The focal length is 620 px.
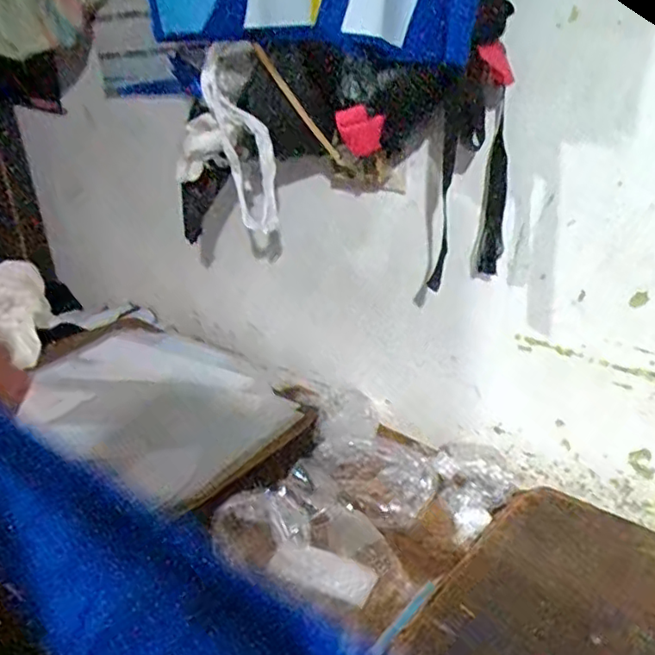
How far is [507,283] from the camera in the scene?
89.4cm

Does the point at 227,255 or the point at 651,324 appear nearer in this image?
the point at 651,324

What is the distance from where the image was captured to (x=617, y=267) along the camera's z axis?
795 mm

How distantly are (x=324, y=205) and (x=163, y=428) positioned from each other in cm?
45.3

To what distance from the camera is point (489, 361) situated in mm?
984

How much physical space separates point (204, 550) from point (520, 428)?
2.202 feet

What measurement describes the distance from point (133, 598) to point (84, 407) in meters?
0.680

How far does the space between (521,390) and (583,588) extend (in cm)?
29.2

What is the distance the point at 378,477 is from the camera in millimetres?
967

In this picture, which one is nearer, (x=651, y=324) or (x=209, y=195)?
(x=651, y=324)

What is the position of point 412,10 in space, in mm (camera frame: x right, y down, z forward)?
(93, -345, 680)

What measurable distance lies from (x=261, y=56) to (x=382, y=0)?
0.219m

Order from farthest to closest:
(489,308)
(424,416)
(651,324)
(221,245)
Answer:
(221,245) > (424,416) > (489,308) > (651,324)

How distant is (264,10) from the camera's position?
0.767m

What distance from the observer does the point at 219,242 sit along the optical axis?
123.5 cm

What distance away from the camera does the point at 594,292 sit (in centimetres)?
82.9

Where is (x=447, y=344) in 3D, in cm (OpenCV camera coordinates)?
(19.7, 2.8, 102.0)

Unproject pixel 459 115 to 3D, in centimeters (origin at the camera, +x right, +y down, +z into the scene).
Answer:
(16.3, -26.1, 76.6)

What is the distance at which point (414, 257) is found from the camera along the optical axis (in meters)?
0.992

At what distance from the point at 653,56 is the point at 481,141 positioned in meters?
0.207

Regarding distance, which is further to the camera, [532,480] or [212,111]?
[532,480]

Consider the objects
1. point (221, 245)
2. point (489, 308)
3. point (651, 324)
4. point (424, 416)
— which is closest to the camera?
point (651, 324)

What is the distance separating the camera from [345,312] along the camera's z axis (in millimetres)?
1169
